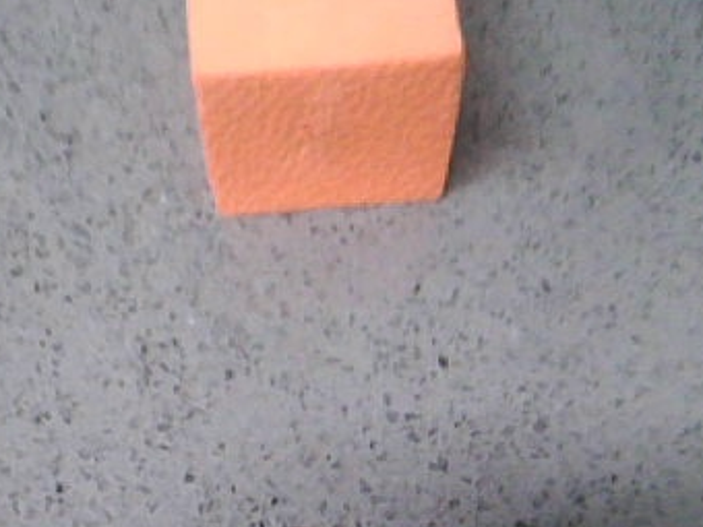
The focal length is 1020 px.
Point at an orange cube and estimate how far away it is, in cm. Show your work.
Position in the image: (323, 19)
Endpoints: (191, 41), (457, 24)
Span in the image = sqrt((457 - 191)^2 + (41 - 24)^2) = 267 px
Real span: about 5.6 cm
Distance from the camera = focal length * real span / span in the image = 1020 * 5.6 / 267 = 21.4 cm
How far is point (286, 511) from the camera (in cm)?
23.4
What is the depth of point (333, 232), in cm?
26.5
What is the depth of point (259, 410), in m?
0.245
